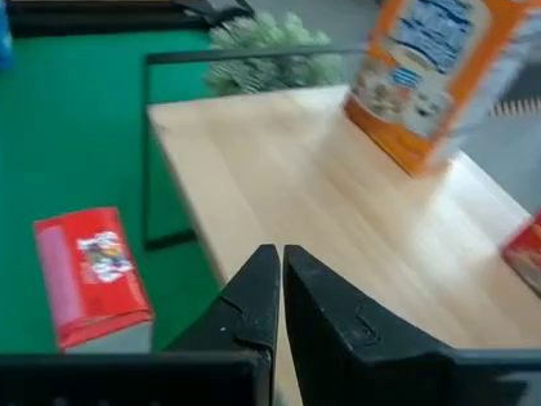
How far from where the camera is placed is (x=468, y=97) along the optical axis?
219 mm

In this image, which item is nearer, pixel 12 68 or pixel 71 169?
pixel 71 169

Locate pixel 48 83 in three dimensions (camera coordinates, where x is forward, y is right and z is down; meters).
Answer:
(0.482, -0.264, -0.142)

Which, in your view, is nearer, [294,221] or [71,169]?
[294,221]

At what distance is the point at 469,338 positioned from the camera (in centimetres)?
19.2

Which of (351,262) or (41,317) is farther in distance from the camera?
(41,317)

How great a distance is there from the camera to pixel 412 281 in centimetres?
20.7

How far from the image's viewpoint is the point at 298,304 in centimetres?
8.7

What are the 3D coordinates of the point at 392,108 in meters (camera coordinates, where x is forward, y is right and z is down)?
(0.258, 0.073, -0.057)

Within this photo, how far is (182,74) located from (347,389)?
54.5 cm

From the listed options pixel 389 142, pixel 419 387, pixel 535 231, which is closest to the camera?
pixel 419 387

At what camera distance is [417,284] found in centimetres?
20.7

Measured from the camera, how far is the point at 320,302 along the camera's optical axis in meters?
0.075

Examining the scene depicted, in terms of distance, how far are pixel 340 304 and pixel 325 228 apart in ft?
0.473

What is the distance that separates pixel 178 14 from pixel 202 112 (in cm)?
45.6

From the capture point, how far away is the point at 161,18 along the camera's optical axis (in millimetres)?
619

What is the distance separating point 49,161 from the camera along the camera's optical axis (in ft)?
1.310

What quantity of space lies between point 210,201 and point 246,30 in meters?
0.238

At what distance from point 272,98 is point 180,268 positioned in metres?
0.161

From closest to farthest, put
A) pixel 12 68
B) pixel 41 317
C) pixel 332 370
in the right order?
pixel 332 370 → pixel 41 317 → pixel 12 68

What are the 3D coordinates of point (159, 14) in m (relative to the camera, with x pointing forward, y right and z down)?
(0.627, -0.170, -0.287)

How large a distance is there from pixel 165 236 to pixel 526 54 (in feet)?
0.948

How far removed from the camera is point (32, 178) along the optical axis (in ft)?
1.251
